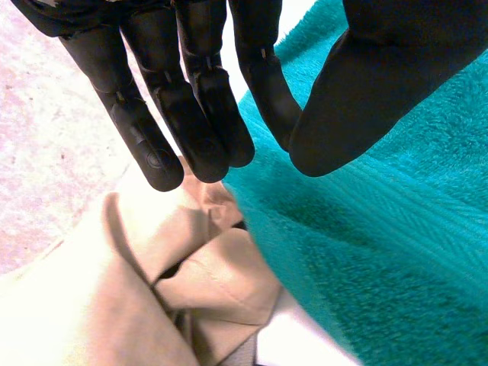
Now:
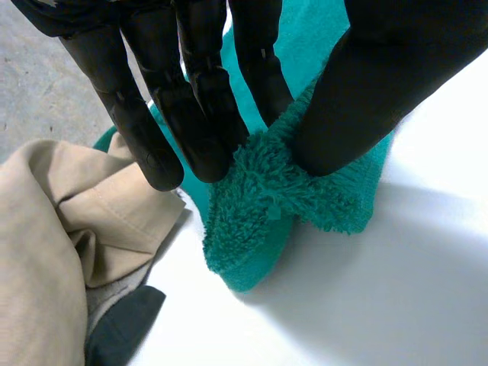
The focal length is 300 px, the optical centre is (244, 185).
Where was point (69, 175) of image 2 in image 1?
[154, 243]
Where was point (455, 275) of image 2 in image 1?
out of view
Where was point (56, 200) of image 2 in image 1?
[150, 280]
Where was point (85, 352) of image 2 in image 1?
out of view
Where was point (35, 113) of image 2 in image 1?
[44, 142]
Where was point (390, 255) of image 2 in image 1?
out of view
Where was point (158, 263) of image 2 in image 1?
[267, 334]
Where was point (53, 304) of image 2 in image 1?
out of view
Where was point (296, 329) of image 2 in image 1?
out of view
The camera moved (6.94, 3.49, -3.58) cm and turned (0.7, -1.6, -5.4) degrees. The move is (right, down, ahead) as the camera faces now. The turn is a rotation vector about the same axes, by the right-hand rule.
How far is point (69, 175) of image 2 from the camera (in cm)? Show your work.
In image 1: (154, 243)
Lens distortion: small
With the camera's turn undone = (154, 243) rotated by (-0.7, 1.6, 5.4) degrees = (158, 238)
Disparity in x = 158 - 69 = 89 px
Pixels from centre = 158 - 244 = -86 px
Depth = (focal length * move right - pixels from centre * move ahead) / disparity = (300 * 6.94 - (-86) * (-3.58)) / 89 = (2082 - 307.88) / 89 = 1774.12 / 89 = 19.9 cm
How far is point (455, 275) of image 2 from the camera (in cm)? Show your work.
In image 1: out of view, so can't triangulate
Depth by eye ≈ 10.1 cm
